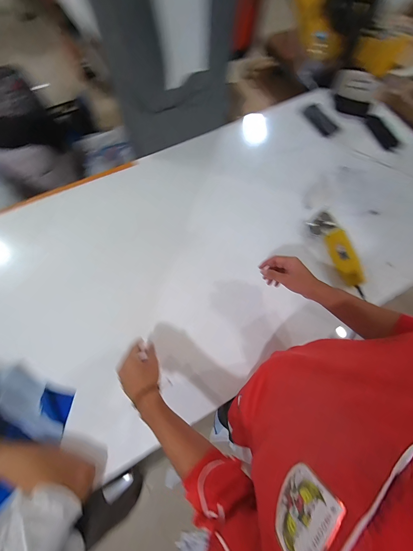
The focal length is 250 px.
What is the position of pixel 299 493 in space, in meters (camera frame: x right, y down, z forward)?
(0.079, 0.185, 0.208)

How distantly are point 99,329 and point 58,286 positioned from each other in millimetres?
192

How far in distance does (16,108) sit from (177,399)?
1.378 metres

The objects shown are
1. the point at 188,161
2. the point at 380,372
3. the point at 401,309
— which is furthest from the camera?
the point at 401,309

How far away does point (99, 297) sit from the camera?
28.90 inches

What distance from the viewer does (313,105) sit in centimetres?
94.2

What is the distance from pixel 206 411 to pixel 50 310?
500mm

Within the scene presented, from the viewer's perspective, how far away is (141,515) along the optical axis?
1.097 meters

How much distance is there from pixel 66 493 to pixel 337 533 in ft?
1.715

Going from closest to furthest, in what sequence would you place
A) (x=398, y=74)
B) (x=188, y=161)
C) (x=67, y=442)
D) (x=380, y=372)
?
(x=380, y=372), (x=67, y=442), (x=188, y=161), (x=398, y=74)

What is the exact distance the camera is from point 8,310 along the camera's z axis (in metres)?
0.656

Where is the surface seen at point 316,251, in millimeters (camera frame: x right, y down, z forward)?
(332, -73, 740)

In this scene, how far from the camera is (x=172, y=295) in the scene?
703 mm

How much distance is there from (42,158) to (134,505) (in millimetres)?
1659

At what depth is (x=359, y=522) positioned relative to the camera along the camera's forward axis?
16.9cm

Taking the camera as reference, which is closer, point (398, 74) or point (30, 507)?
point (30, 507)

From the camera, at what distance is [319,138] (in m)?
0.894

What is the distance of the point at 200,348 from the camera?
0.646 metres

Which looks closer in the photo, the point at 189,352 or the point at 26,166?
the point at 189,352

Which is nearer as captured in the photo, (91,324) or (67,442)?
(67,442)

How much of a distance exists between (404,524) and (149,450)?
0.561 metres

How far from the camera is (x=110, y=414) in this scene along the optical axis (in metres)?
0.595

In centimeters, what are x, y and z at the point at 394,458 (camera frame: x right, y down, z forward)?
(13.8, 13.4, 18.0)
